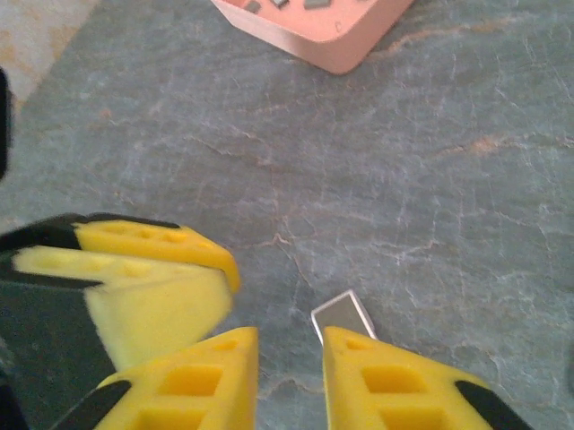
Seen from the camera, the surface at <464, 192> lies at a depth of 22 cm.
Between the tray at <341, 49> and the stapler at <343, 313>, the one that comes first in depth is the stapler.
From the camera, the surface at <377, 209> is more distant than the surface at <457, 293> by 4 cm.
